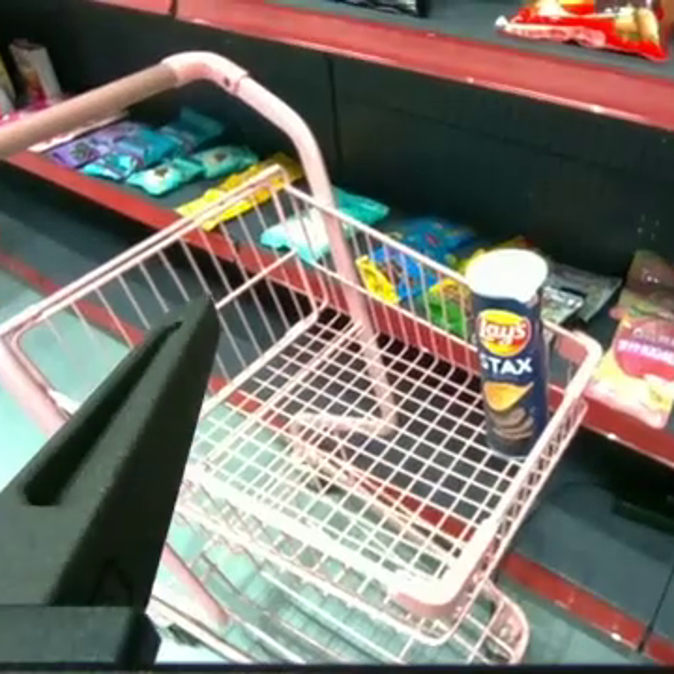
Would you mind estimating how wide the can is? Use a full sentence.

The can measures 6.0 cm across.

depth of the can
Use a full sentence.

From the lens, the can is about 55.0 cm away.

